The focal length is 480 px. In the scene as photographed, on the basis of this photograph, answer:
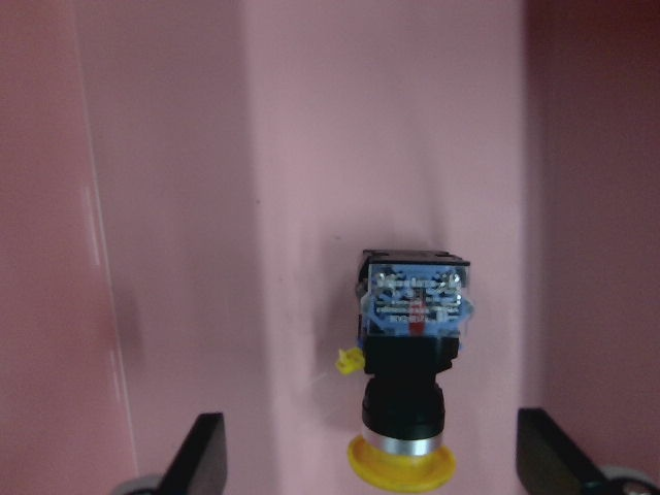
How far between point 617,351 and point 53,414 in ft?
0.66

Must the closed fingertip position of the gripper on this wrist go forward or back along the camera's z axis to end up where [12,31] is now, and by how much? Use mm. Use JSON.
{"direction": "back", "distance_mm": 20}

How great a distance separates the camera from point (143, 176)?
0.17 m

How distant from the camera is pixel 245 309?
0.18 m

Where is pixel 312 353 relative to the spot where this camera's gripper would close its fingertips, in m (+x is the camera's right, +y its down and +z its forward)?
(-0.019, -0.018, 0.023)

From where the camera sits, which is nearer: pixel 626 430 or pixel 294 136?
pixel 294 136

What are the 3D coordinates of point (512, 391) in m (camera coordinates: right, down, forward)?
(0.071, 0.056, 0.188)

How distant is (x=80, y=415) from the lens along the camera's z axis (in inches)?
6.42

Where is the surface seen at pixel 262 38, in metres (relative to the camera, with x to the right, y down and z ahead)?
(-0.024, -0.072, 0.164)

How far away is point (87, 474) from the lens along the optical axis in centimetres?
16.5

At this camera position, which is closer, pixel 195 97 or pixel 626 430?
pixel 195 97

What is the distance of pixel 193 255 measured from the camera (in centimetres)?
17.6

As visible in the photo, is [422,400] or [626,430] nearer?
[422,400]

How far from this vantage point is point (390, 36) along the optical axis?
0.542 feet

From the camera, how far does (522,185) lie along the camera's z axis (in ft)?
0.57

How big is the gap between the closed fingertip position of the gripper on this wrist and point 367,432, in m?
0.005

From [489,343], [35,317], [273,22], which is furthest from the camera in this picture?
[489,343]

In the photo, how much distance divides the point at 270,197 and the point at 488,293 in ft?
0.29

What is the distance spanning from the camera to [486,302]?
0.18m

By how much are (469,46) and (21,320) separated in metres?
0.17

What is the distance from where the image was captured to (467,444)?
191 mm

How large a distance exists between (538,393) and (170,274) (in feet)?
0.49

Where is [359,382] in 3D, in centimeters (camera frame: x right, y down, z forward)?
(1.1, 5.1, 18.6)

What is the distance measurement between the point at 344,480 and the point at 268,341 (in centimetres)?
6.6

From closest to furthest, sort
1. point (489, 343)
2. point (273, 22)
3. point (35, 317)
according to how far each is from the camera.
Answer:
point (35, 317)
point (273, 22)
point (489, 343)

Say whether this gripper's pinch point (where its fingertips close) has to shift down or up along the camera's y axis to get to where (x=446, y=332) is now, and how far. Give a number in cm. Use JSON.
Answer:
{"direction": "up", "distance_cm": 3.1}

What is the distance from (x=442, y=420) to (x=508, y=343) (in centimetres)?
4.5
